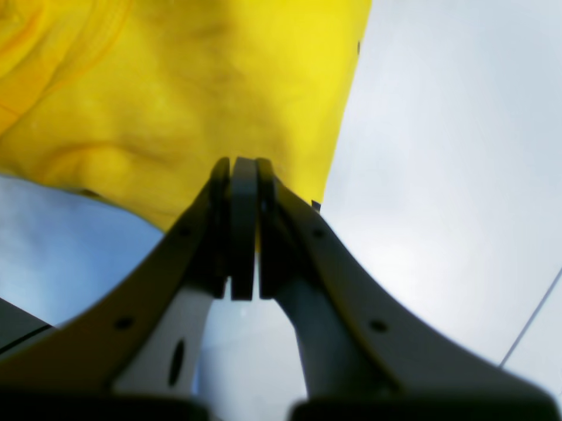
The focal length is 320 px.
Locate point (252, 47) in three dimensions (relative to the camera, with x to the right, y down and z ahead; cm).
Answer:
(-1.5, -8.0, 15.8)

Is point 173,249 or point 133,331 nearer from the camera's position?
point 133,331

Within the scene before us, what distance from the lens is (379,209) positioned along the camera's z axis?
0.17m

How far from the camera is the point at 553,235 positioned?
166 mm

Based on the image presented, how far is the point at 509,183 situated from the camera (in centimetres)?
16.5

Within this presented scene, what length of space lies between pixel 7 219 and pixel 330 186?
0.690ft

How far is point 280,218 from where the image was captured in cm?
9.2

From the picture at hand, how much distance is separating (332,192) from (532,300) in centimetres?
11.1

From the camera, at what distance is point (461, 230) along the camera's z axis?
16.9 centimetres

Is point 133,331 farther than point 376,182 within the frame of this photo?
No

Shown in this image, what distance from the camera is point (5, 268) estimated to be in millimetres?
201

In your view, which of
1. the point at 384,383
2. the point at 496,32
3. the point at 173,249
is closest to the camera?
the point at 384,383

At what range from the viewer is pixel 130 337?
0.05m

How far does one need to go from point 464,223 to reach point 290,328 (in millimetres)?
106

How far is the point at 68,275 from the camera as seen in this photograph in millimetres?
197

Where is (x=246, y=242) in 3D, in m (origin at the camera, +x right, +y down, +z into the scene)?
(-0.010, 0.009, 0.088)

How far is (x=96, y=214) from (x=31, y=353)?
0.16m

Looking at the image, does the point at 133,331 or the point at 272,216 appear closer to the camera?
the point at 133,331

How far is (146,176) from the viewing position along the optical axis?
174 millimetres

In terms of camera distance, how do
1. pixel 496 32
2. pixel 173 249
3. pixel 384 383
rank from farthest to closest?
pixel 496 32, pixel 173 249, pixel 384 383

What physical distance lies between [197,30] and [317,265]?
0.15 m

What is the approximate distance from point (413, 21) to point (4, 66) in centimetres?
22.1

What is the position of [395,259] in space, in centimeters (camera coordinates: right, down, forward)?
(5.9, 2.6, 17.4)
